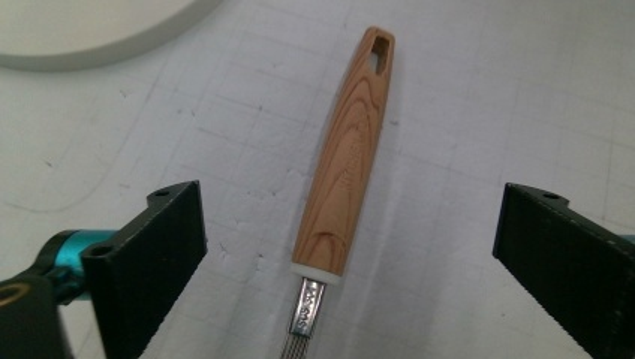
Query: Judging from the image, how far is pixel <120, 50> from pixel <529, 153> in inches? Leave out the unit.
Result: 8.2
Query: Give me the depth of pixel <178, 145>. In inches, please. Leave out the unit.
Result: 6.1
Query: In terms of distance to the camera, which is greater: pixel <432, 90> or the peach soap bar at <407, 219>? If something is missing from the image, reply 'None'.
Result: None
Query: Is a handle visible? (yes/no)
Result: Yes.
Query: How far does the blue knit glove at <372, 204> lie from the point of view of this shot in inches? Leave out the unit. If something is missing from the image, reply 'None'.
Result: None
